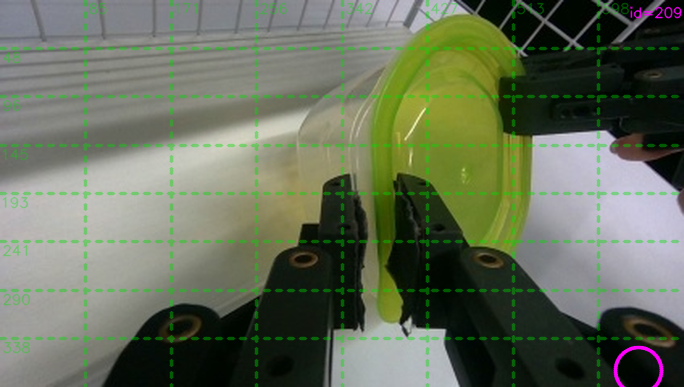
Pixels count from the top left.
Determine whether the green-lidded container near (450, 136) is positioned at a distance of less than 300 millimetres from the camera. Yes
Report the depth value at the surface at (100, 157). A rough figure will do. 145 millimetres
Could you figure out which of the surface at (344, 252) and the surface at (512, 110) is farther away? The surface at (512, 110)
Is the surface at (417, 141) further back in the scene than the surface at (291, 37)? No
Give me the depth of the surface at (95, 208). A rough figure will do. 132 millimetres
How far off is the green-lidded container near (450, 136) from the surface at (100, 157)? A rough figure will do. 145 millimetres
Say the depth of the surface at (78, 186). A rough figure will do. 135 millimetres
